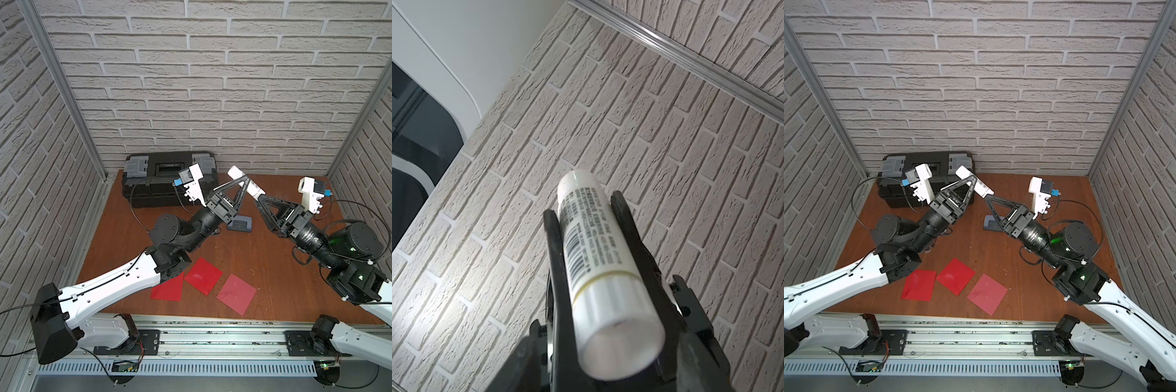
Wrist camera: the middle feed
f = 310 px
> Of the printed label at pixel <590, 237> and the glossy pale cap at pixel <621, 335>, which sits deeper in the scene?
It would be the printed label.
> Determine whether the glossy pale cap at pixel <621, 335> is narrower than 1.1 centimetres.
no
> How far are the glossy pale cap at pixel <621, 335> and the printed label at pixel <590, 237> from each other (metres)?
Somewhere around 0.036 metres.
